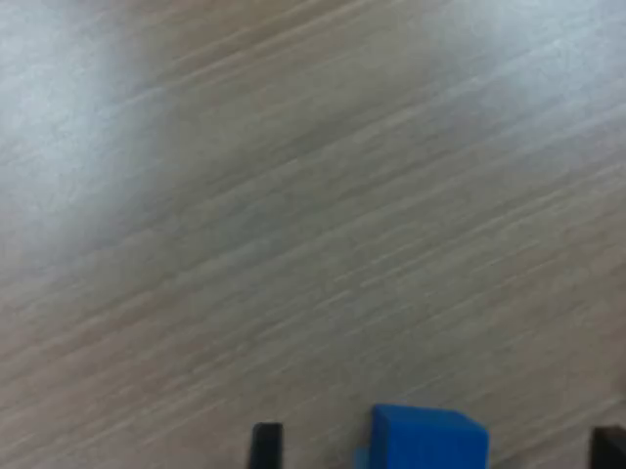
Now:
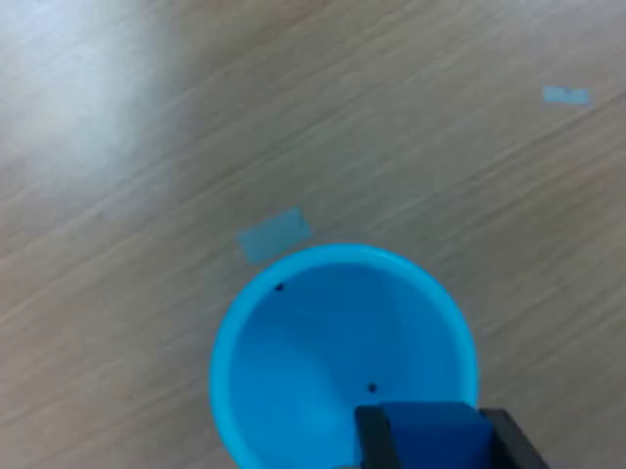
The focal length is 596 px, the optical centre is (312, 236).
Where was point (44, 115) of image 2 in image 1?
out of view
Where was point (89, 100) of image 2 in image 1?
out of view
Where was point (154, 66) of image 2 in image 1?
out of view
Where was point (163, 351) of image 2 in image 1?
out of view
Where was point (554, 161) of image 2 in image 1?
out of view
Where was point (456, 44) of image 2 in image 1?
[203, 366]
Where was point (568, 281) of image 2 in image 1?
out of view
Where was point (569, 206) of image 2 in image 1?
out of view
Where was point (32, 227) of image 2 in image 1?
out of view
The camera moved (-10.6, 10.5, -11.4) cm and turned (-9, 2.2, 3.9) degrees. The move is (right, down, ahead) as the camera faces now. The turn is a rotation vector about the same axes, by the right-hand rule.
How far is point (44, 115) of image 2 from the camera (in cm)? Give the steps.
Match in image 1: out of view, so can't triangulate
Depth ≈ 27.7 cm
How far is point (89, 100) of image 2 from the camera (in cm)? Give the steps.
Match in image 1: out of view, so can't triangulate
Depth ≈ 27.8 cm
